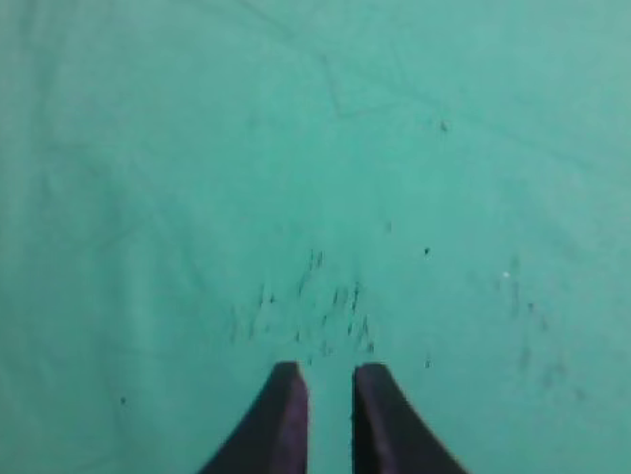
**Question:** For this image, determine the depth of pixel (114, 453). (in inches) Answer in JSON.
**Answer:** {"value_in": 10.2}

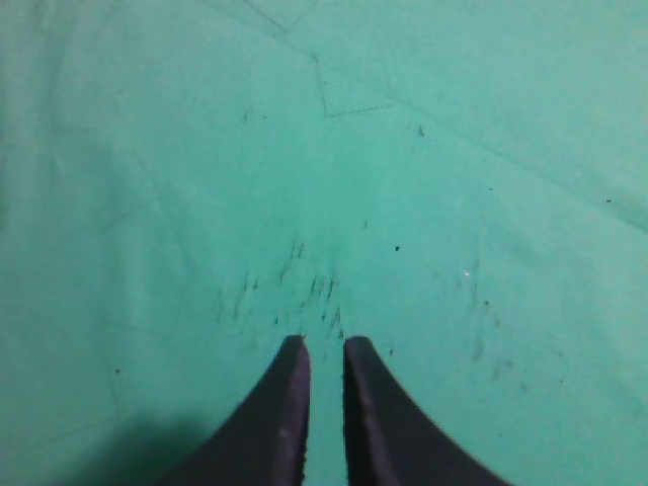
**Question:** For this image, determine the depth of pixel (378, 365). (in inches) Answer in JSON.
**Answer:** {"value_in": 3.9}

